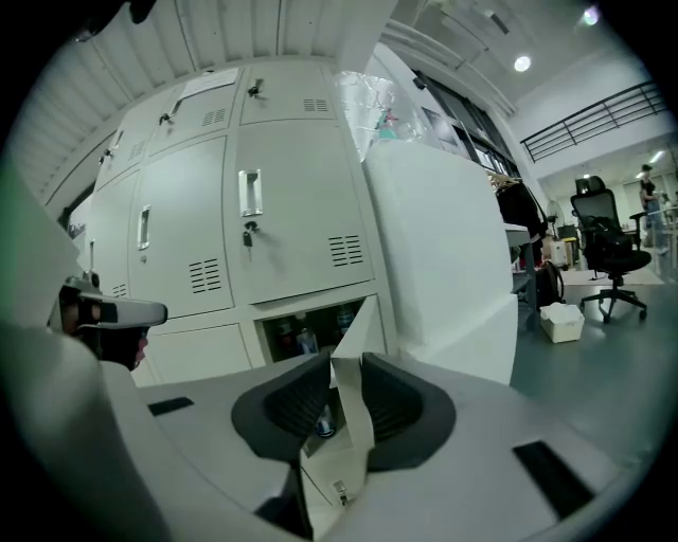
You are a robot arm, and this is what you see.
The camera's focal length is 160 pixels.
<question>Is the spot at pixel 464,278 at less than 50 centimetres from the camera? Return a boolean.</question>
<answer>true</answer>
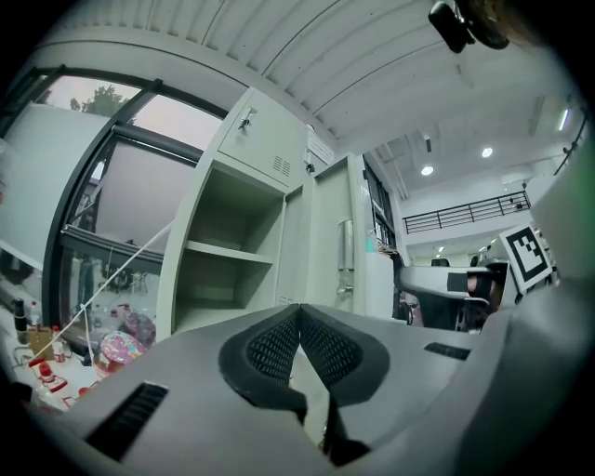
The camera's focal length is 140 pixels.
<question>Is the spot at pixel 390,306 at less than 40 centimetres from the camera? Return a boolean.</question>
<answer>false</answer>
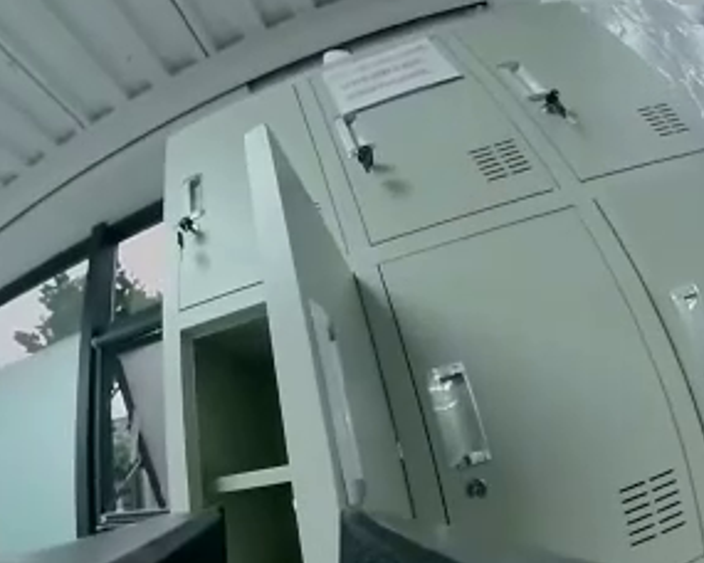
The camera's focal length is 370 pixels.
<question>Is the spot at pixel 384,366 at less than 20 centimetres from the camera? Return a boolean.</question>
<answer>false</answer>
